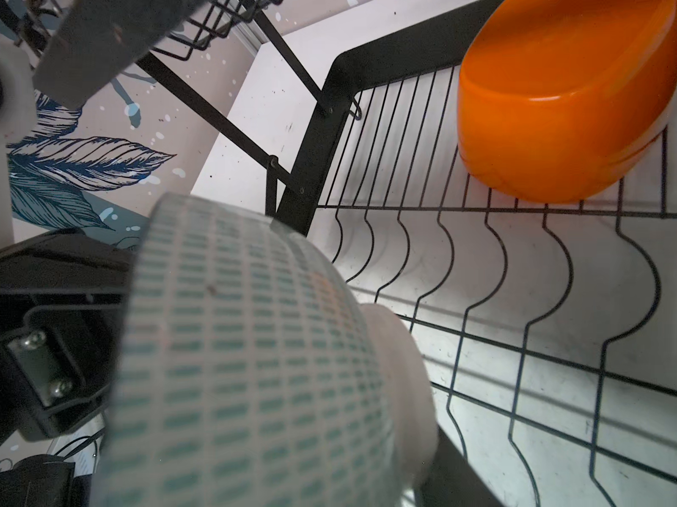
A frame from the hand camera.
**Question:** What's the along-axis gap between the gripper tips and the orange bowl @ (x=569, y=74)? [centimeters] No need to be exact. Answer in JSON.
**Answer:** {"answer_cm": 10}

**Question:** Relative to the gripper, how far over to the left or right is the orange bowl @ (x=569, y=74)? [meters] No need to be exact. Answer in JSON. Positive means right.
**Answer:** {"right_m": 0.12}

